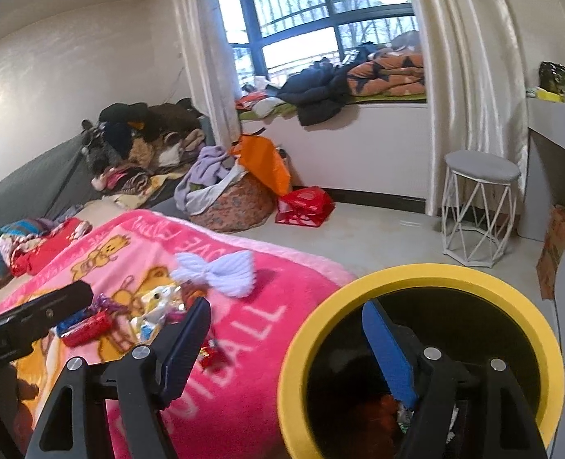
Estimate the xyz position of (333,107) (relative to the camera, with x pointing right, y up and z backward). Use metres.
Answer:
(0.282, 0.681, -1.263)

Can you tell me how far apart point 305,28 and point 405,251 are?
6.749 feet

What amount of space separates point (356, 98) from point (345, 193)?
627 mm

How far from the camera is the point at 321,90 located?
1.26m

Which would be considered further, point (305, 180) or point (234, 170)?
point (305, 180)

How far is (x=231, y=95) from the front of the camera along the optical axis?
1701mm

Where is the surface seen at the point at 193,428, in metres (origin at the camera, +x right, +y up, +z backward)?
(-0.082, -0.178, -0.162)

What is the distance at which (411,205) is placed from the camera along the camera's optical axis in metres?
1.34

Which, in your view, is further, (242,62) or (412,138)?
(242,62)

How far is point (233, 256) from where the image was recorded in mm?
316

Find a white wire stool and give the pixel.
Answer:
[479, 207]

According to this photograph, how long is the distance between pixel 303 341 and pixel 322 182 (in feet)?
5.02

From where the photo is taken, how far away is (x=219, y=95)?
5.341 ft

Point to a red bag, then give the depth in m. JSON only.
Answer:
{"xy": [305, 207], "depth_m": 1.490}

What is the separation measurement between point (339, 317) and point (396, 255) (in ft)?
3.19

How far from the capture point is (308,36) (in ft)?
5.80

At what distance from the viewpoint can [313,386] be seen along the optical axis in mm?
183

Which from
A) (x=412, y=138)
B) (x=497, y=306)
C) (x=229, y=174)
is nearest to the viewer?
(x=497, y=306)

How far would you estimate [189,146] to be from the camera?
168.9 cm
